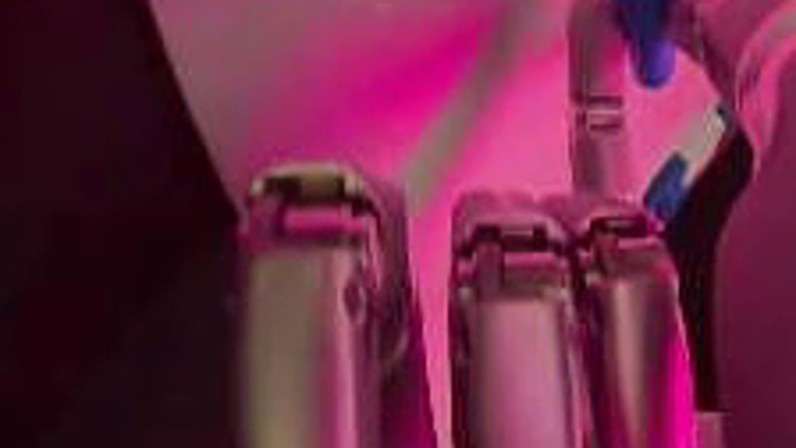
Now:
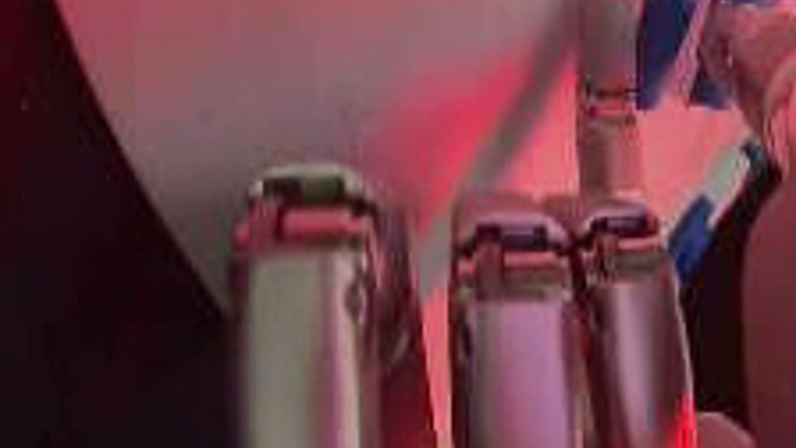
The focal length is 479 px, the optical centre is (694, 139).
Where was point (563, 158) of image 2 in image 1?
[552, 94]
